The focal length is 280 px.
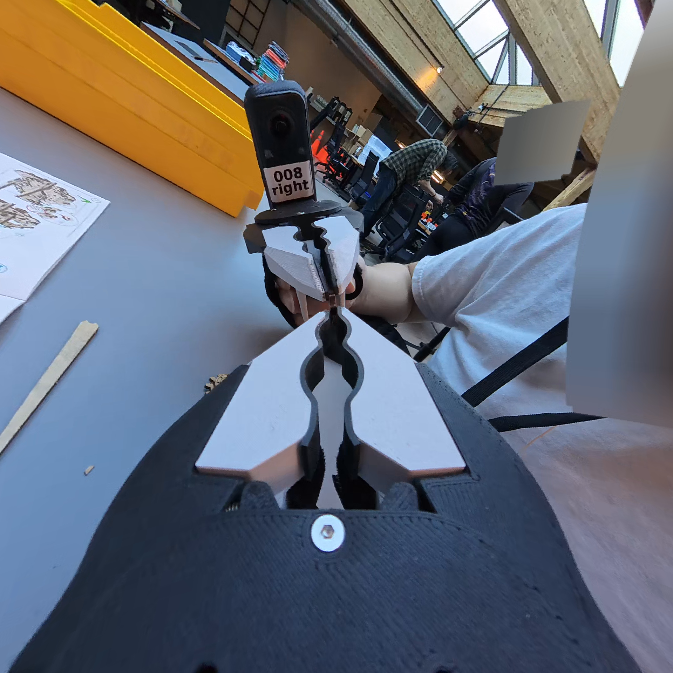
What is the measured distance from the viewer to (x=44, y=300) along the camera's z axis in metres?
0.171

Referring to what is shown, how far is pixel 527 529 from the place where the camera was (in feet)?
0.177

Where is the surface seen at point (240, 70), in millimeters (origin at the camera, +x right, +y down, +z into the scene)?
(-699, -1937, 2058)

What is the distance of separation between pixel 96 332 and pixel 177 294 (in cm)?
7.4

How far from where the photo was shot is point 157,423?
16.1cm

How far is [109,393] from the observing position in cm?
15.7

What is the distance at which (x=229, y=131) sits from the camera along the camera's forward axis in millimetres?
331

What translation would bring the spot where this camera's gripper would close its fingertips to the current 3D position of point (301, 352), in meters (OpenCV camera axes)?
(-0.012, 0.020, -0.051)

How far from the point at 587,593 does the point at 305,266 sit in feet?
0.466

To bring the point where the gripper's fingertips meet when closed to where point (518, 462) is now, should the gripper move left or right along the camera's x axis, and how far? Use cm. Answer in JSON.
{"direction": "right", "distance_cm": 4.3}

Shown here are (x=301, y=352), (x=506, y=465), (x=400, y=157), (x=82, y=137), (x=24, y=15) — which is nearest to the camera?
(x=506, y=465)

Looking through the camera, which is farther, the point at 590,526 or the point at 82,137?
the point at 82,137

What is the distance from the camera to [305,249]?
16.7 centimetres

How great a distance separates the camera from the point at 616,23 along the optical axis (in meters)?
3.528

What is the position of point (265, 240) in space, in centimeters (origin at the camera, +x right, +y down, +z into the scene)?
(-4.7, -6.4, 18.8)

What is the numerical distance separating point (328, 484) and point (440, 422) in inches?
6.10

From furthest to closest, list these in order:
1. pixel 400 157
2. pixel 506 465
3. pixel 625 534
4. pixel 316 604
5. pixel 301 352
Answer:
pixel 400 157 > pixel 625 534 > pixel 301 352 > pixel 506 465 > pixel 316 604

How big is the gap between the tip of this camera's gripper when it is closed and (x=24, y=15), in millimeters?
404

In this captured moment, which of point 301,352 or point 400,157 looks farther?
point 400,157

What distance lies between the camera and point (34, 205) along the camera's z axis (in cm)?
21.2

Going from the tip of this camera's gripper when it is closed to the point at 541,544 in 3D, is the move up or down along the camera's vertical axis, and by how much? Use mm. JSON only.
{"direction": "down", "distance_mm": 53}

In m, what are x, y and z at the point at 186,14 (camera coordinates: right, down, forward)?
(-2.589, -5.556, 4.878)

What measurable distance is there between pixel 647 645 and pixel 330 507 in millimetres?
195

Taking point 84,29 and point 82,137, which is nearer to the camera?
point 84,29

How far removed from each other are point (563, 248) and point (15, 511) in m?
0.430

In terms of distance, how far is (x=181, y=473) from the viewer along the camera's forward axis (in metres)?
0.064

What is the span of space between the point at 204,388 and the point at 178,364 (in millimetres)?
25
